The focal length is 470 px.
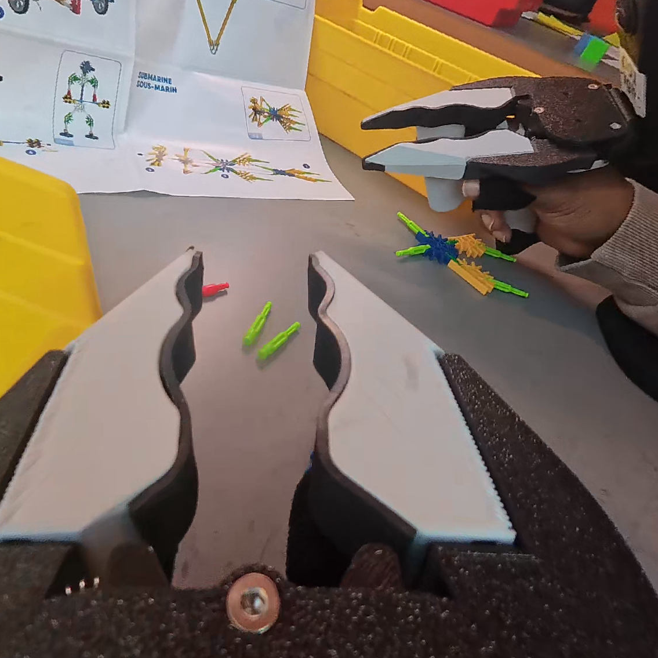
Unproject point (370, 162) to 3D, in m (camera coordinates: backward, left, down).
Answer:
(-0.324, -0.026, -0.115)

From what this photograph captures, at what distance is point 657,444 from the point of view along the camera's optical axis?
32.1 centimetres

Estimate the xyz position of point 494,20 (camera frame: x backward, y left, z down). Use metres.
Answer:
(-0.667, -0.222, -0.429)

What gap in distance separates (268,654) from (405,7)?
2.581 feet

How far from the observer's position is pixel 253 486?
200 millimetres

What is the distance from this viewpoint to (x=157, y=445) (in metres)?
0.073

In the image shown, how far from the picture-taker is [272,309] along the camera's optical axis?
0.927 feet

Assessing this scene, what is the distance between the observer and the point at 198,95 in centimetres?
39.2

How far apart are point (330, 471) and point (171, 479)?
0.079 ft

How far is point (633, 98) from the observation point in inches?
12.03

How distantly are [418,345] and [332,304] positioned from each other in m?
0.023

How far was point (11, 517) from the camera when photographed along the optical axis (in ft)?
0.196

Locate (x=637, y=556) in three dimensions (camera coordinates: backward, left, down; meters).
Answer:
(-0.253, -0.143, 0.108)

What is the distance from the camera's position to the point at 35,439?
2.77 inches

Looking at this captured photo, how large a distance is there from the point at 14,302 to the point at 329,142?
405mm

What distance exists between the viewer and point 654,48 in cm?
26.7
